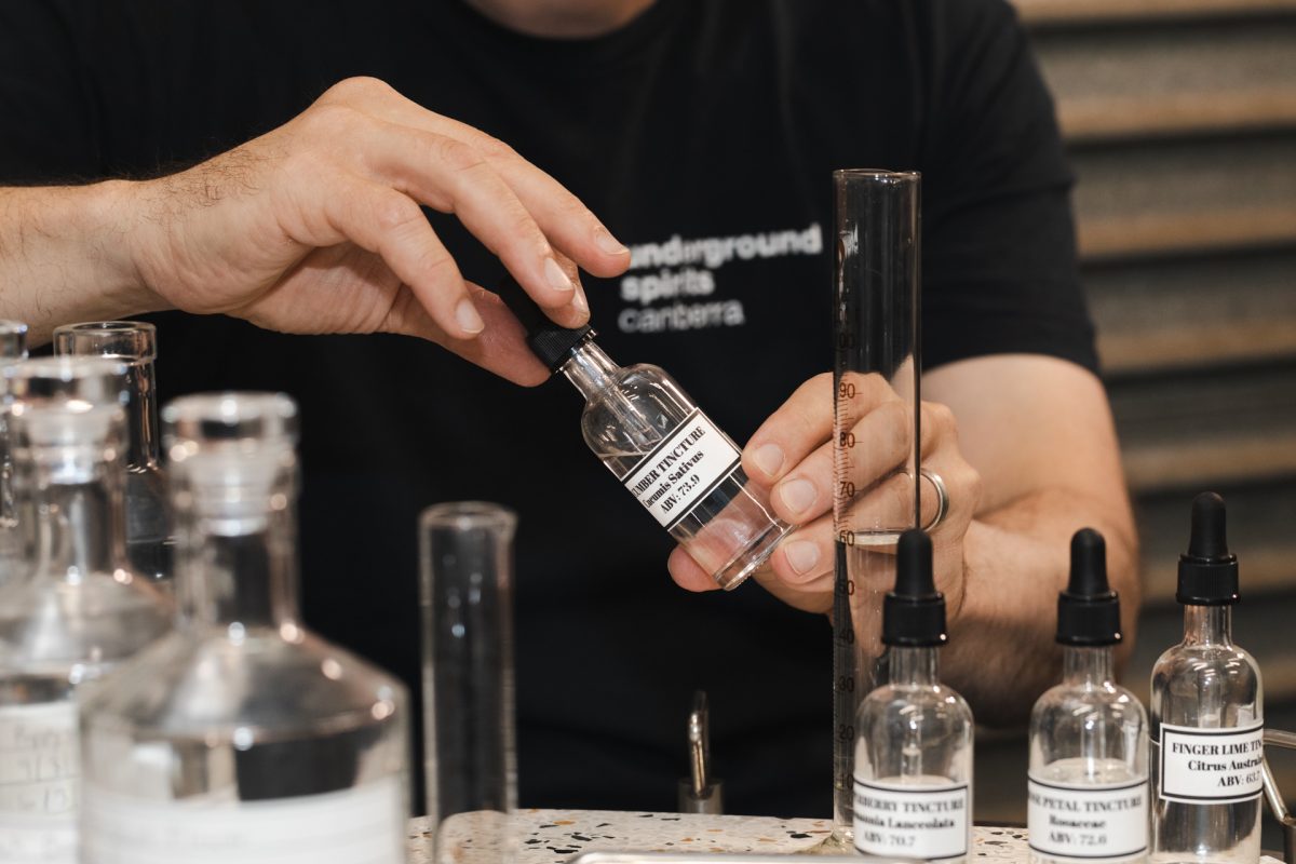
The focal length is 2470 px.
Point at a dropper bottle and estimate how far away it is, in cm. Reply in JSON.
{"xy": [660, 448], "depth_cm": 84.9}
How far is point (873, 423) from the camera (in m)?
0.867
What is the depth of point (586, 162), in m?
1.240
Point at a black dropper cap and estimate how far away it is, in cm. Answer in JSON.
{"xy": [1207, 558], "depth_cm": 80.2}
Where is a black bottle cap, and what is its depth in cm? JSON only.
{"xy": [914, 596], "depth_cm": 75.2}
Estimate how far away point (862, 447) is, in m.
0.869
